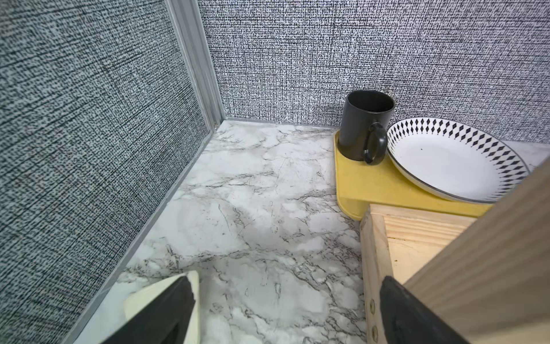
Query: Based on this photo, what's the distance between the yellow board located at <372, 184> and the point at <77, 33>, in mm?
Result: 461 millimeters
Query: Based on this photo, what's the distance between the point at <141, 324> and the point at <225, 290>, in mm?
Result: 191 millimeters
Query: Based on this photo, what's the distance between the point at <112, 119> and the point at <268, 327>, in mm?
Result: 350 millimeters
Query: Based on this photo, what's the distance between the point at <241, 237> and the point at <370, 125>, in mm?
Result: 257 millimeters
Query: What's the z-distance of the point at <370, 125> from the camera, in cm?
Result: 30.6 centimeters
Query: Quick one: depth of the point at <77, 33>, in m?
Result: 0.260 meters
